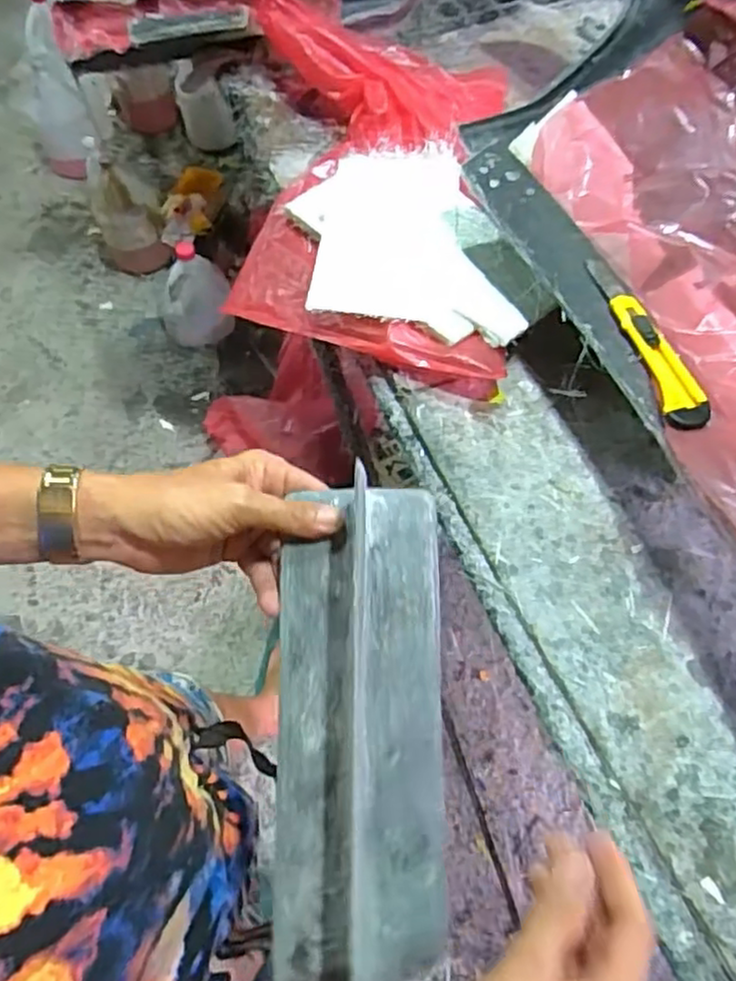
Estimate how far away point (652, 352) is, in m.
0.614
